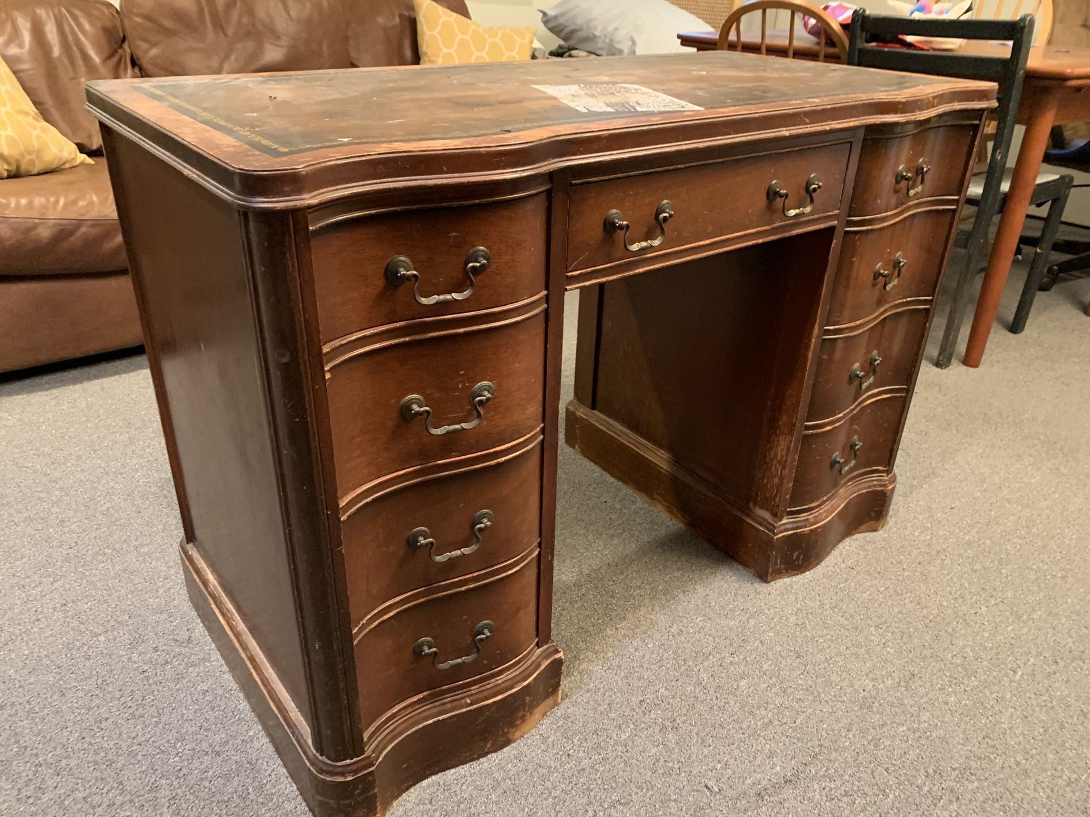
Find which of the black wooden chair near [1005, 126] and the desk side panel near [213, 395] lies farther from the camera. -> Of the black wooden chair near [1005, 126] and the desk side panel near [213, 395], the more distant from the viewpoint is the black wooden chair.
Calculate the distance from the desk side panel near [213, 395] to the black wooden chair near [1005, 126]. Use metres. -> Measured point to point, the desk side panel near [213, 395] and the black wooden chair near [1005, 126] are 1.88 metres apart.
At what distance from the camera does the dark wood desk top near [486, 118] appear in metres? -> Measured from the camera, the dark wood desk top near [486, 118] is 1.37 metres away.
